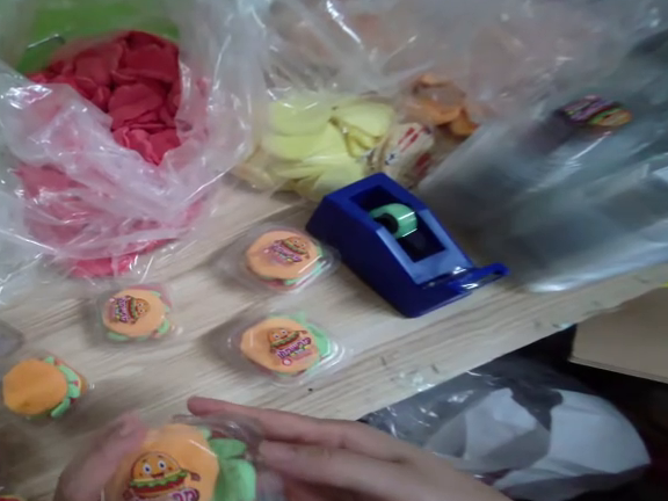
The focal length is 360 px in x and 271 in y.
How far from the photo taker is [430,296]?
14.07 inches

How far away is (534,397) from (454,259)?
68.0 centimetres

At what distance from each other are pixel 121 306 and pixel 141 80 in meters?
0.319

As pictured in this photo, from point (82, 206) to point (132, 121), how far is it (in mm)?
167

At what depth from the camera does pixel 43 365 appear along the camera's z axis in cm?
22.5

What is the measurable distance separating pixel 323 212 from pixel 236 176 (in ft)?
0.326

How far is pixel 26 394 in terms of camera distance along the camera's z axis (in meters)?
0.210

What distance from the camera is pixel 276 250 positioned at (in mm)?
336

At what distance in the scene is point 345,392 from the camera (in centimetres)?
32.8

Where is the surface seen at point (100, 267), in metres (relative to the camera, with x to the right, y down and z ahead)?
(-0.215, 0.014, 0.315)

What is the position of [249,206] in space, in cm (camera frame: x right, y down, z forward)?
(-8.2, -6.5, 40.8)

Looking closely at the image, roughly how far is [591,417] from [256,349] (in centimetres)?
78.8

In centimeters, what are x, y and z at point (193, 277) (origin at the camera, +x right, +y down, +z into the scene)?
(-12.5, 3.0, 34.7)

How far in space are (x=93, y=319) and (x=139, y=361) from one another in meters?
0.069

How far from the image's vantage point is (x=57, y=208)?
0.836ft

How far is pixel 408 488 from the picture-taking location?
0.478 ft

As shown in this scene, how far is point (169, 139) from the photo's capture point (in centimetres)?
38.0

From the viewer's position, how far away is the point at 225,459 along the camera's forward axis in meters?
0.149
